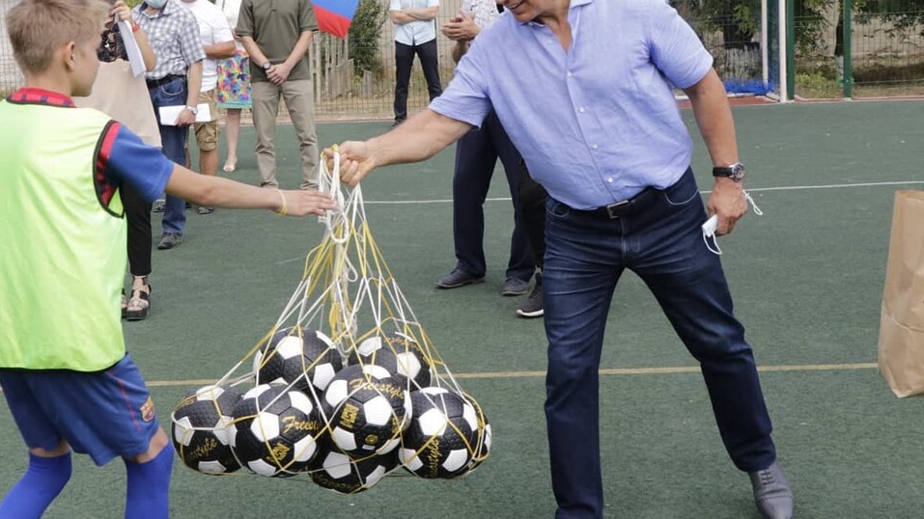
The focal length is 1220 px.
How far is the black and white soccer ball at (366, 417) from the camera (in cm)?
314.3
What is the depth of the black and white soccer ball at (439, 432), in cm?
324.6
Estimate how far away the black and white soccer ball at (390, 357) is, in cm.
346.1
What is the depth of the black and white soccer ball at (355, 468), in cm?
323.4
